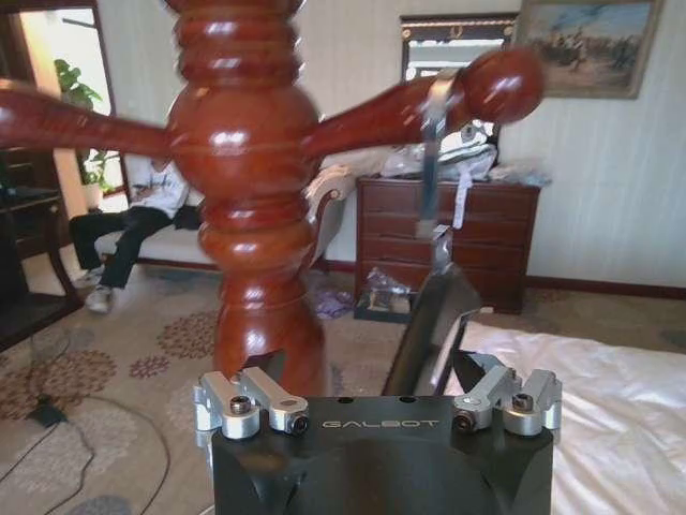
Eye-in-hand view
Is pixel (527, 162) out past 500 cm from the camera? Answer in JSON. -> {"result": false}
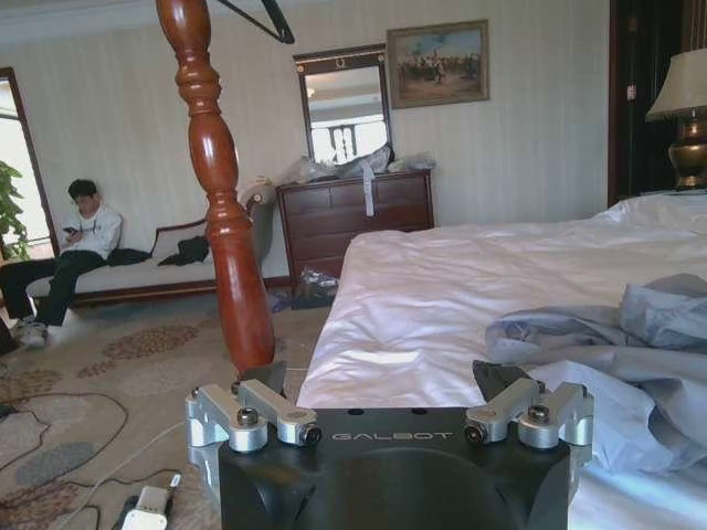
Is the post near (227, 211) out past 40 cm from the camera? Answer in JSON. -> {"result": true}
